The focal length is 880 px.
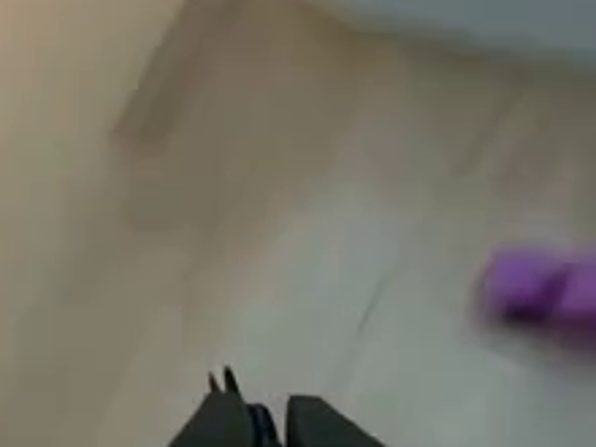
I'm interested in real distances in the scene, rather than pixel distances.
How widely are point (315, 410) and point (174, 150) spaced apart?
0.08m

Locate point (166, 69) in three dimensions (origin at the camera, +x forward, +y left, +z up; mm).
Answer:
(180, 27, 31)

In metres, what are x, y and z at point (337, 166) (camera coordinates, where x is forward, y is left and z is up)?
(0.171, -0.007, 0.011)

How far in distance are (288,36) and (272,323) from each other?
6.2 cm

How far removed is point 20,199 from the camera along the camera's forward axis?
0.17 metres

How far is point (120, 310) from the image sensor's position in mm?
157

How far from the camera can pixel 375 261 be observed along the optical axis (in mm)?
162

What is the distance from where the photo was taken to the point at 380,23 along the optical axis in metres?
0.18

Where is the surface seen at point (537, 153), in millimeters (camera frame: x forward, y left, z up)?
(173, -44, 13)

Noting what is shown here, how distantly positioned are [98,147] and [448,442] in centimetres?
8.6

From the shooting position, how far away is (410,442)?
5.84 inches

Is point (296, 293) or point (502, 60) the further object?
point (502, 60)

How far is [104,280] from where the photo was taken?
15.9cm

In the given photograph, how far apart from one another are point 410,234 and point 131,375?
0.187 feet

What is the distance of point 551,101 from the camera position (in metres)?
0.18

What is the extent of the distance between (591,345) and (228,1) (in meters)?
0.10

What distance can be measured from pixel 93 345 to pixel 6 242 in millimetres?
27

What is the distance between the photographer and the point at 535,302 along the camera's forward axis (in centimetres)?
15.0

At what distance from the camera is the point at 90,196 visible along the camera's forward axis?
0.548ft

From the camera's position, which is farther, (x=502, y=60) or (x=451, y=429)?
(x=502, y=60)

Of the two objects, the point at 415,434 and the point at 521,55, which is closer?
the point at 415,434
